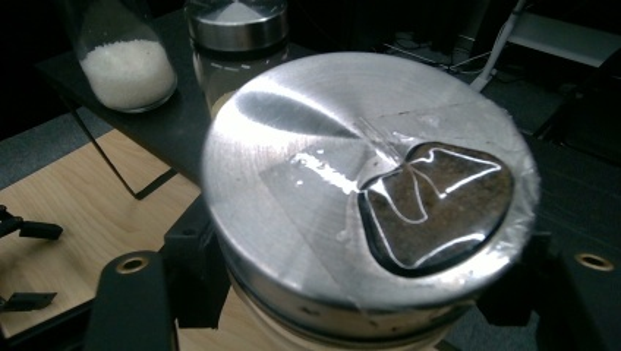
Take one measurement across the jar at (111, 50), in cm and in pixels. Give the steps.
True size ≈ 5.8 cm
Edges: (80, 65), (153, 32)
Size in pixels = √((153 − 80)² + (65 − 32)²) = 80 px
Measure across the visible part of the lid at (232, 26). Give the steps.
True size ≈ 5.1 cm
Edges: (189, 26), (287, 26)
Size in pixels = 287 − 189 = 98 px
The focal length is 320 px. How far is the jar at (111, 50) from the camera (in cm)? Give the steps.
Depth = focal length × true size / size in pixels = 320 × 5.8 / 80 = 23.2 cm
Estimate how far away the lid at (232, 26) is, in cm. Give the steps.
Depth = focal length × true size / size in pixels = 320 × 5.1 / 98 = 16.7 cm
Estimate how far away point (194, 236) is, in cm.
7.2
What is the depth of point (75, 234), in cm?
42.8
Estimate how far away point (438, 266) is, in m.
0.055
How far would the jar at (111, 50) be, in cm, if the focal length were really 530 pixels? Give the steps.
Depth = focal length × true size / size in pixels = 530 × 5.8 / 80 = 38.4 cm
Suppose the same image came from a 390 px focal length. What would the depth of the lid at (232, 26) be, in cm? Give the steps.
Depth = focal length × true size / size in pixels = 390 × 5.1 / 98 = 20.3 cm
